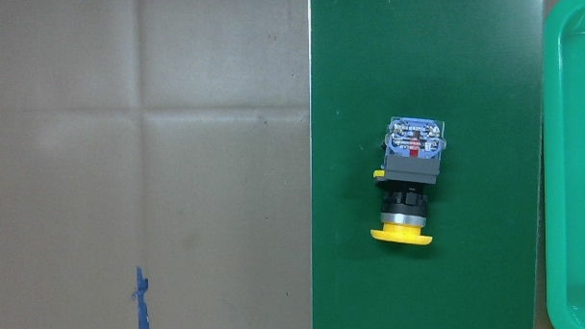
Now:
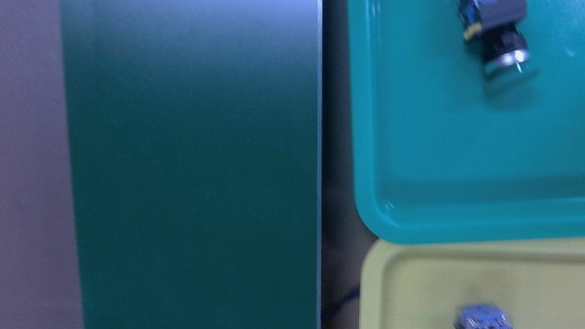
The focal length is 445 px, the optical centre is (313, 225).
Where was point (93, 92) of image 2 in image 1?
[337, 230]
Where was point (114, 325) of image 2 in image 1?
out of view
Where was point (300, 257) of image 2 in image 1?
out of view
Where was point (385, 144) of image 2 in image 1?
[567, 252]
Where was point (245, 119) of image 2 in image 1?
[469, 251]
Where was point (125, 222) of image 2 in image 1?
out of view
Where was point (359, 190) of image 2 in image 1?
[551, 300]
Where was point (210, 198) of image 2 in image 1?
[434, 318]
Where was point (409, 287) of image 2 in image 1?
out of view
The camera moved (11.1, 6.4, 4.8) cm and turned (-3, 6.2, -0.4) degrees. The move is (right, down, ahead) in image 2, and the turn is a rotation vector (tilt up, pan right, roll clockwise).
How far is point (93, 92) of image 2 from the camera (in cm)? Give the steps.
Same point in image 1: (337, 230)
Lens distortion: small
Without the rotation = (337, 230) rotated by (3, -6.2, 0.4) degrees = (289, 207)
Disparity in x = 289 − 93 = 196 px
Pixels from centre = 289 − 313 = -24 px
Depth = (focal length × move right − pixels from centre × move ahead) / disparity = (445 × 11.1 − (-24) × 4.8) / 196 = (4939.5 − (-115.2)) / 196 = 5054.7 / 196 = 25.8 cm
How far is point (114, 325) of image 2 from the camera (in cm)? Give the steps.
Same point in image 1: out of view, so can't triangulate
Depth by eye ≈ 27.8 cm
